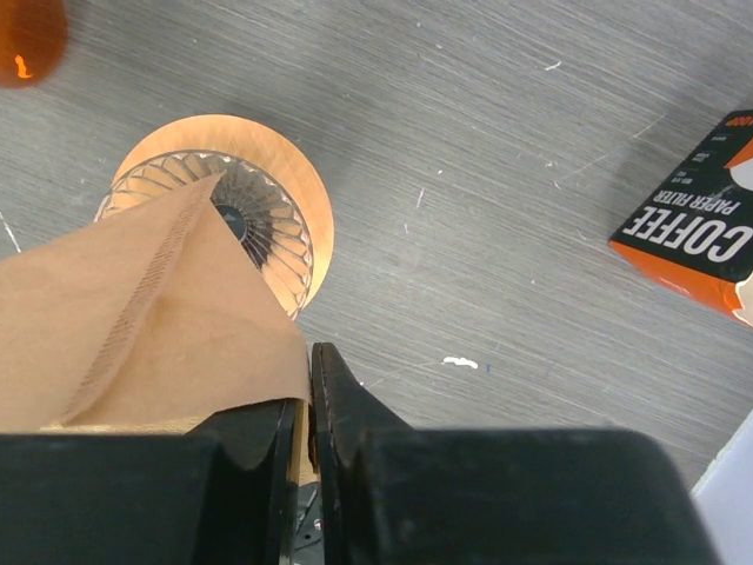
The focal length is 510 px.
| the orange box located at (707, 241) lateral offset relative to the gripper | right 0.260 m |
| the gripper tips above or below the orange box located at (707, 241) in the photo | below |
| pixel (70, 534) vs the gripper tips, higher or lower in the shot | lower |
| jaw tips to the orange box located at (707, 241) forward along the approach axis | 0.153 m |
